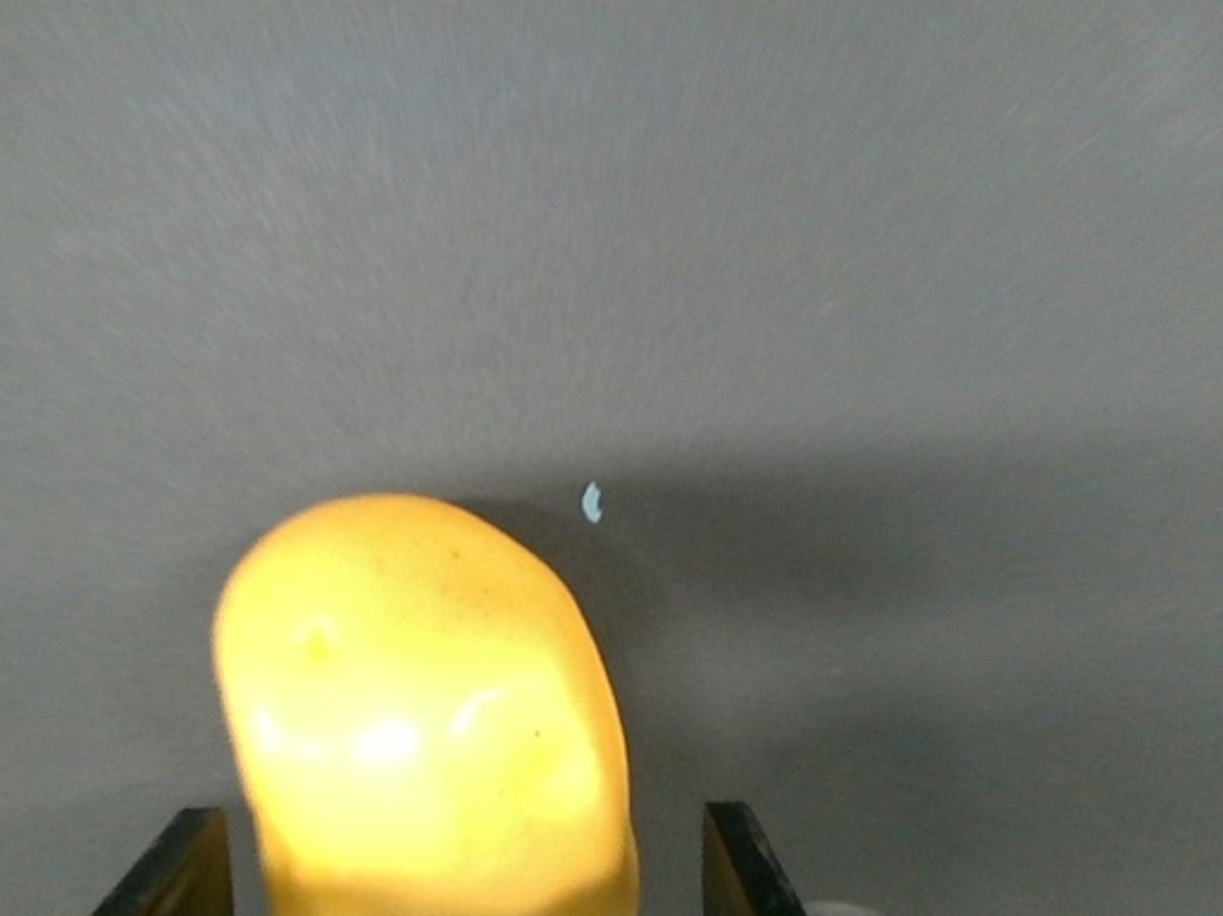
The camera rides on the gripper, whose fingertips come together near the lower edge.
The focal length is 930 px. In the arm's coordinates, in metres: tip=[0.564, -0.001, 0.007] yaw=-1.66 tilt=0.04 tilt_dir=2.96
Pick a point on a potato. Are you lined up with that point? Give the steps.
Potato: pixel (425, 754)
Spot straight below the gripper: (469, 875)
Error right in the image ≈ -0.003 m
Error up in the image ≈ 0.036 m
Image right, in the arm's axes = (cos(yaw), sin(yaw)) = (cos(-1.66), sin(-1.66)) = (-0.089, -0.996)
Image up, in the arm's axes = (-sin(yaw), cos(yaw)) = (0.996, -0.089)
Move = error right × image right + error up × image up = -0.003 × (-0.089, -0.996) + 0.036 × (0.996, -0.089) = (0.036, 0.000) m
New position = tip + move = (0.564, -0.001) + (0.036, 0.000) = (0.600, -0.001) m
Distance to move = √(0.036² + 0.000²) = 0.036 m
Lined up (within 0.02 m)? 0.036 ≥ 0.02, so no
